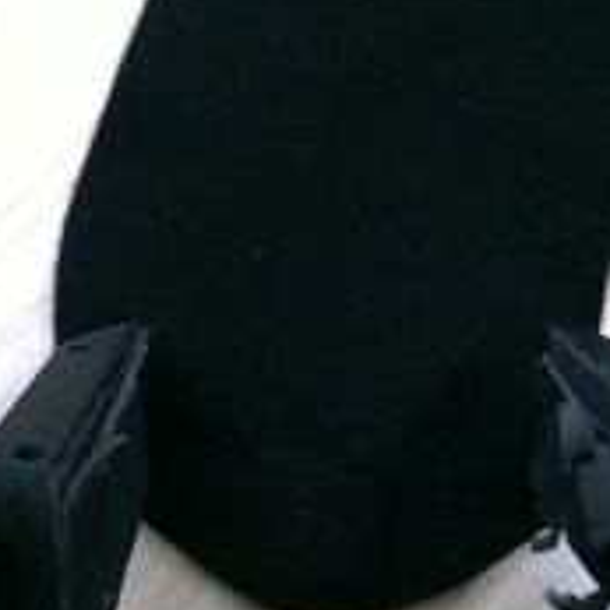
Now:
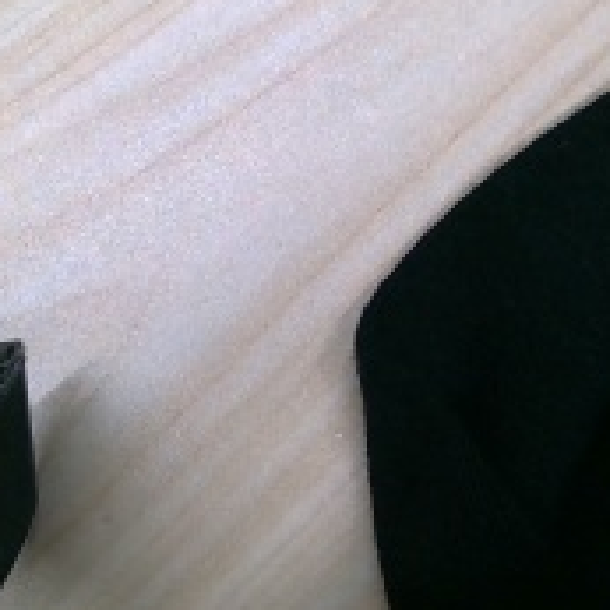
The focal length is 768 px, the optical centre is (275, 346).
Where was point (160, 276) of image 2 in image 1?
out of view
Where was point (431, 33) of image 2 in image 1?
hidden
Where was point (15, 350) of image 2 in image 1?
on the gripper
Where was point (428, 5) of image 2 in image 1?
hidden
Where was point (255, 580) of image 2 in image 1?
out of view
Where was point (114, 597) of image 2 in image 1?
out of view
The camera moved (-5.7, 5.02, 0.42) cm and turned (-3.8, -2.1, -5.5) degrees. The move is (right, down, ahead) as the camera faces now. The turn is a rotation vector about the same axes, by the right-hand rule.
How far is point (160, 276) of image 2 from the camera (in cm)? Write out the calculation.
In image 1: out of view, so can't triangulate
Depth ≈ 10.9 cm
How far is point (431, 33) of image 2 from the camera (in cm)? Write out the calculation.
In image 1: hidden, so can't triangulate
Depth ≈ 11.4 cm
